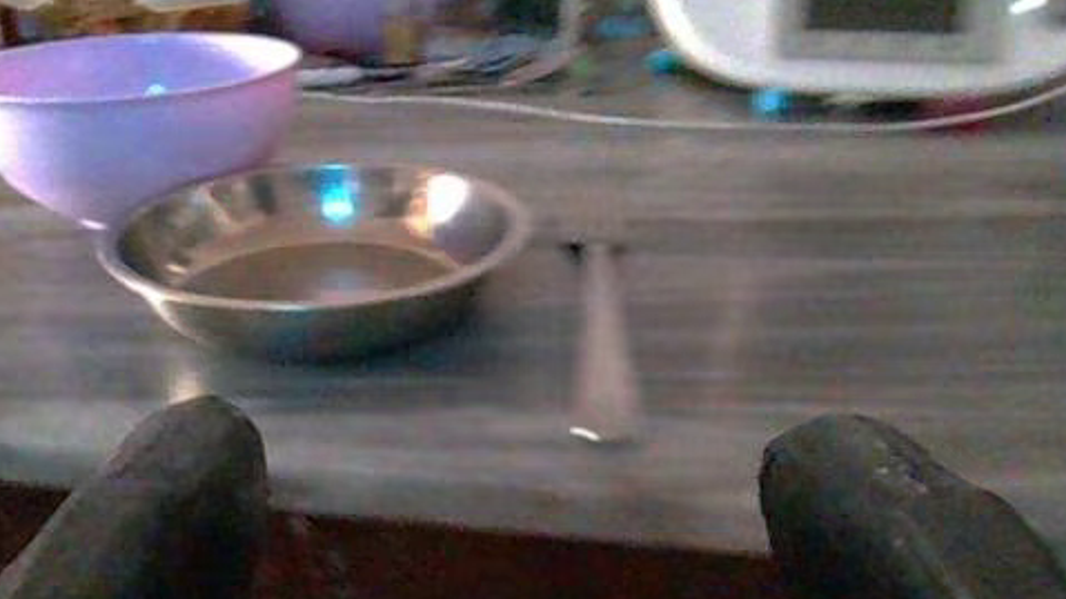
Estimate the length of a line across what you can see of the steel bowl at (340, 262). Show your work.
Real size: about 13.1 cm
Edge pixels: (101, 262), (504, 262)
Size in the image = 504 - 101 = 403 px
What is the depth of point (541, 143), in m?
0.544
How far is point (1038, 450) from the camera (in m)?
0.256
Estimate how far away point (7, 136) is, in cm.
33.2
